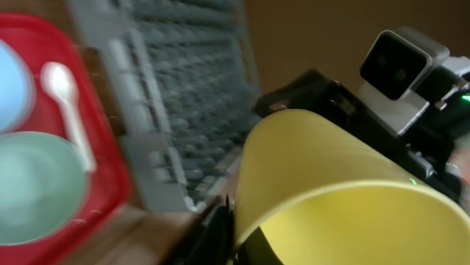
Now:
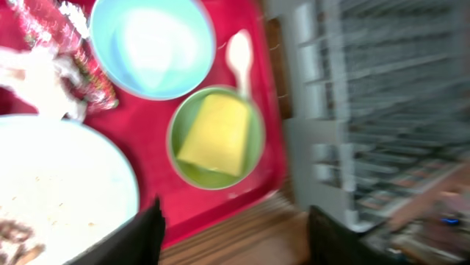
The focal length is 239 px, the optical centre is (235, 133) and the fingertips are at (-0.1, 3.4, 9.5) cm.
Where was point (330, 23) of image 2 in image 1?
[140, 54]
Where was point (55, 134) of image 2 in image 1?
out of view
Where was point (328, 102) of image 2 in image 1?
[153, 117]
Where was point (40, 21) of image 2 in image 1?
out of view
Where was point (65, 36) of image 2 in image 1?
out of view
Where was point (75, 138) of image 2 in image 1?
out of view
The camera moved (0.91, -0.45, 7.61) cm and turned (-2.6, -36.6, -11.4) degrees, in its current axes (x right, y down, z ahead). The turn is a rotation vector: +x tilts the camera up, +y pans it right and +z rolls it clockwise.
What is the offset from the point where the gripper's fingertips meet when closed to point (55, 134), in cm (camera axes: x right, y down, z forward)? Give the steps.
Match in image 1: out of view, so can't triangulate
Estimated depth ~ 23.2 cm
Right of the camera ~ -17.7 cm
Down from the camera ~ 0.1 cm
Offset = (right, down, depth) - fingertips = (-17.7, 0.1, 23.2) - (-0.1, 3.4, 9.5) = (-17.6, -3.3, 13.7) cm
Would closing now pinch that exact spot? no
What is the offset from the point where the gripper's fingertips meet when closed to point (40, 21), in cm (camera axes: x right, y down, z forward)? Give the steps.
Match in image 1: out of view, so can't triangulate
Estimated depth ~ 21.2 cm
Right of the camera ~ -17.5 cm
Down from the camera ~ -10.0 cm
Offset = (right, down, depth) - fingertips = (-17.5, -10.0, 21.2) - (-0.1, 3.4, 9.5) = (-17.4, -13.4, 11.7) cm
Would closing now pinch that exact spot? no
